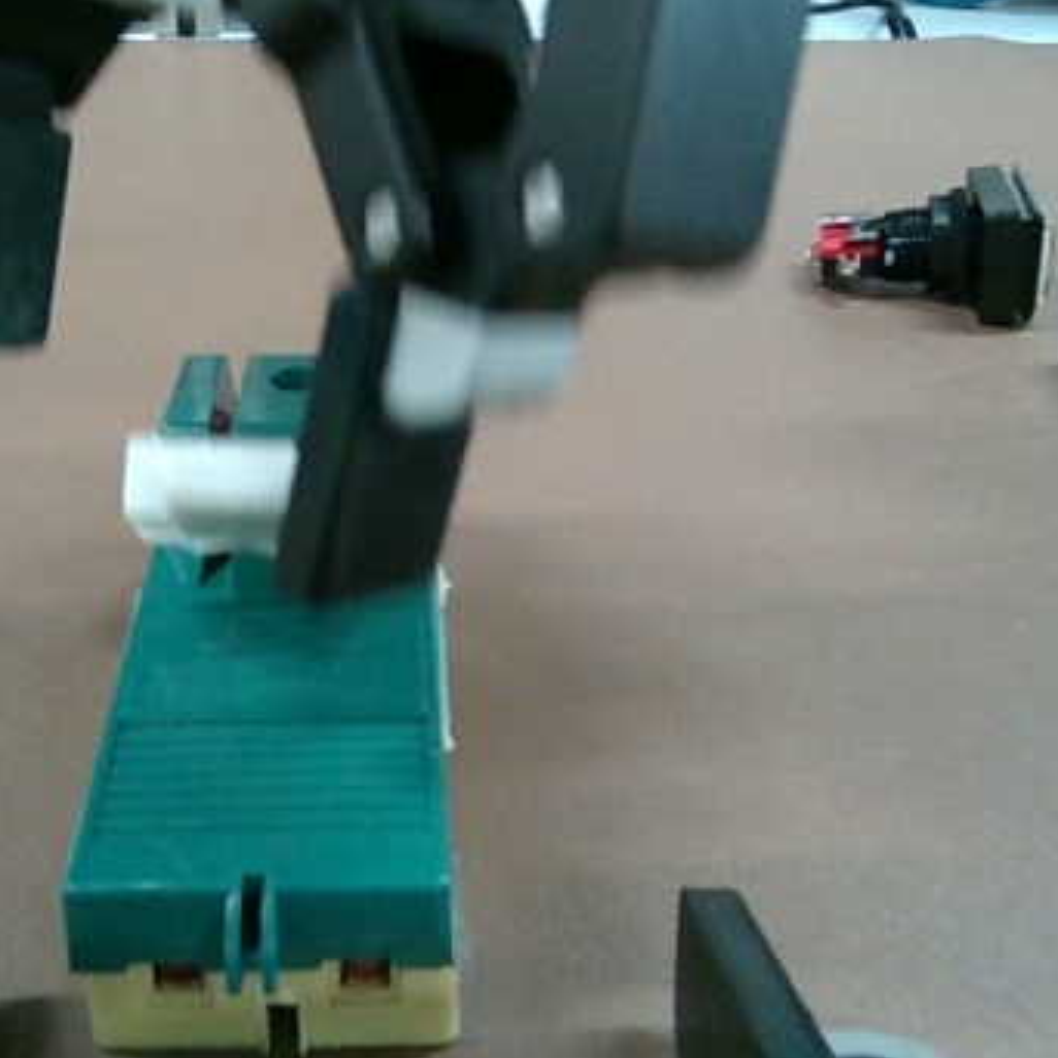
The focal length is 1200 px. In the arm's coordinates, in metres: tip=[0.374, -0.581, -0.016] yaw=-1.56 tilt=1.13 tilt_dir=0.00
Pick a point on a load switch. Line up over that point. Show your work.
Load switch: pixel (270, 781)
Where the gripper would land: (324, 955)
Error right in the image ~ -0.005 m
Error up in the image ~ -0.006 m, ignoring height (the point only appears above the landing spot because of the viewpoint)
Image right, in the arm's axes = (cos(yaw), sin(yaw)) = (cos(-1.56), sin(-1.56)) = (0.011, -1.000)
Image up, in the arm's axes = (-sin(yaw), cos(yaw)) = (1.000, 0.011)
Move = error right * image right + error up * image up = -0.005 * (0.011, -1.000) + (-0.006) * (1.000, 0.011) = (-0.006, 0.005) m
Goal = tip + move = (0.374, -0.581) + (-0.006, 0.005) = (0.368, -0.576) m
Length of the move = sqrt((-0.006)**2 + 0.005**2) = 0.008 m
Already lined up (within 0.02 m)? 0.008 < 0.02, so yes
